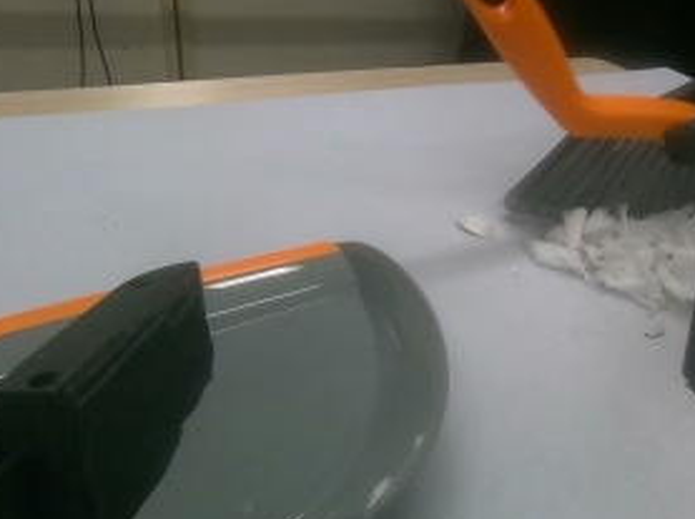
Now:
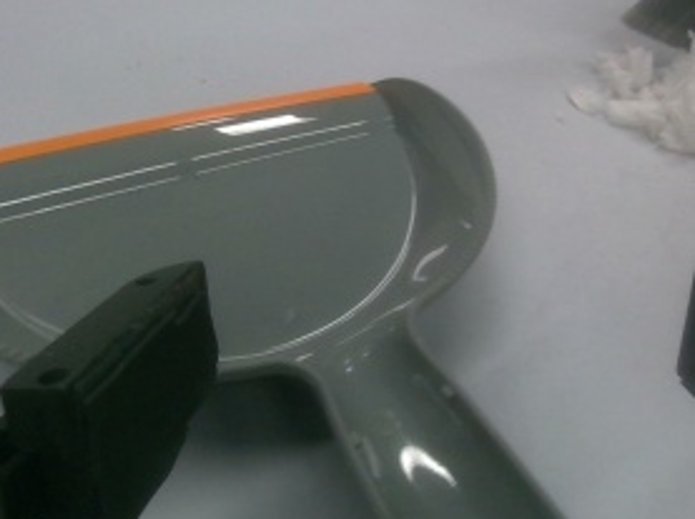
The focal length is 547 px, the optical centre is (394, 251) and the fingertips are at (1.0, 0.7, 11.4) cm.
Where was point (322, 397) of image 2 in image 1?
out of view
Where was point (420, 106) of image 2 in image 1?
[381, 271]
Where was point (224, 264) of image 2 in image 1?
[191, 447]
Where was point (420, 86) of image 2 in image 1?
[373, 249]
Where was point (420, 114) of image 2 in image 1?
[381, 279]
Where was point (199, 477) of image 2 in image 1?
out of view
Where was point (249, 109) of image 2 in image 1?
[227, 271]
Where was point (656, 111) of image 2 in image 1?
[602, 259]
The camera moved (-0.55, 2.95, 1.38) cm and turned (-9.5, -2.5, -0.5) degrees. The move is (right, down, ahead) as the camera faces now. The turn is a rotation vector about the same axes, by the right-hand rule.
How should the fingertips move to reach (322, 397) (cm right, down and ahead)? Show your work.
Same point in image 1: out of view, so can't triangulate
Depth ≈ 14.1 cm
Right of the camera = (x - centre x) × depth / focal length = (322 - 394) × 14.1 / 547 = -1.9 cm
Down from the camera = (y - centre y) × depth / focal length = (397 - 251) × 14.1 / 547 = 3.8 cm
From the fingertips = (right, down, depth) - fingertips = (-1.9, 3.8, 14.1) - (1.0, 0.7, 11.4) = (-2.9, 3.1, 2.7) cm
Between the fingers? no
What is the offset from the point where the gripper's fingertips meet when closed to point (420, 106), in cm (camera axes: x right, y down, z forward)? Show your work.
Same point in image 1: (381, 271)
Lens distortion: small
Without the rotation = (381, 271) rotated by (9.5, 2.5, 0.5) degrees = (405, 180)
Parallax in y = 180 - 106 = 74 px
Pixels from centre = 180 - 251 = -71 px
Depth = (focal length × move down - pixels from centre × move ahead) / parallax = (547 × 2.95 - (-71) × 1.38) / 74 = (1613.65 - (-97.98)) / 74 = 1711.63 / 74 = 23.1 cm
Right of the camera = (x - centre x) × depth / focal length = (420 - 394) × 23.1 / 547 = 1.1 cm
Down from the camera = (y - centre y) × depth / focal length = (106 - 251) × 23.1 / 547 = -6.1 cm
From the fingertips = (right, down, depth) - fingertips = (1.1, -6.1, 23.1) - (1.0, 0.7, 11.4) = (0.1, -6.8, 11.7) cm
Between the fingers? no
